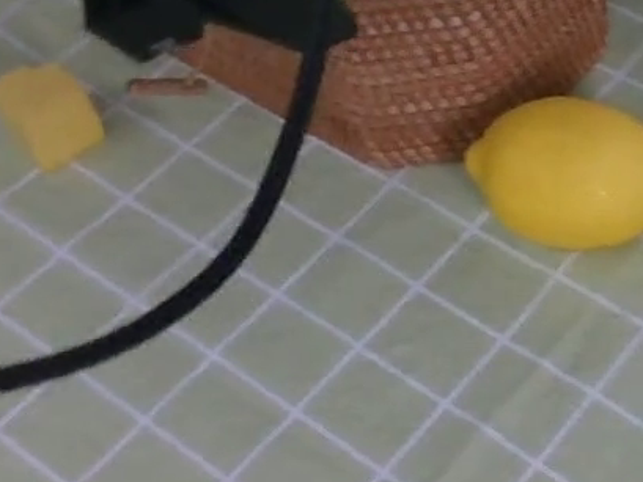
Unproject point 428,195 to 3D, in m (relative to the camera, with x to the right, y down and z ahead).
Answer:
(0.049, -0.021, 0.657)

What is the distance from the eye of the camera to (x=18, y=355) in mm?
641

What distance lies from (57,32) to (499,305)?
0.974 feet

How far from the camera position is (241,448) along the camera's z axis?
59.2 centimetres

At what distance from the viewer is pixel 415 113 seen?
635 millimetres

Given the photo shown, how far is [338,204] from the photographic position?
663 mm

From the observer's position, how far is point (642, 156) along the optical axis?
0.584 m

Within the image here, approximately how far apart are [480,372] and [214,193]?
164 millimetres

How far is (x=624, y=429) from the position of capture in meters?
0.564

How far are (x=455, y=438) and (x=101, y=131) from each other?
243 mm

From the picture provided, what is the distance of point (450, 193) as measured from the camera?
2.153 feet

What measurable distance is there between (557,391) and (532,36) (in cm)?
16.2

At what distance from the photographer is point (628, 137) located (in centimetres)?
58.7

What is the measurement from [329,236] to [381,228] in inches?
0.93

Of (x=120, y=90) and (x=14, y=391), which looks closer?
(x=14, y=391)

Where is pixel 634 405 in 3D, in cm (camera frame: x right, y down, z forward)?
(12.6, 6.8, 57.0)

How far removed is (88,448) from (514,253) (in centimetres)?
19.7

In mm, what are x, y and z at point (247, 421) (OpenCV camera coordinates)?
(-30, 74, 599)

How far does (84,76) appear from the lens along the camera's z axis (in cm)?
74.5
